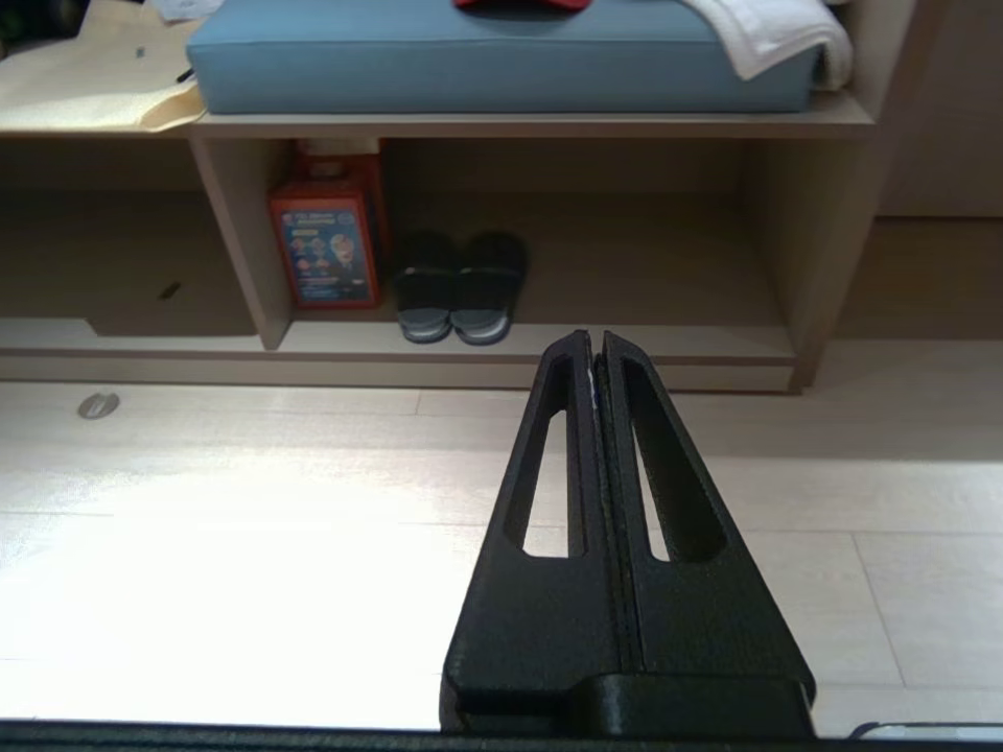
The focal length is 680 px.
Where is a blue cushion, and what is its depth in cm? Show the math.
Position in the image: (293, 55)
Endpoints: (189, 56), (817, 56)
Span in pixels = 817 - 189 = 628 px
Actual span ~ 69.6 cm
Depth = focal length * actual span / span in pixels = 680 * 69.6 / 628 = 75.4 cm
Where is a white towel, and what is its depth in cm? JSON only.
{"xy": [770, 29], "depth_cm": 71.6}
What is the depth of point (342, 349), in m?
1.026
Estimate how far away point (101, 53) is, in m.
0.930
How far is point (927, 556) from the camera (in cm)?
84.0
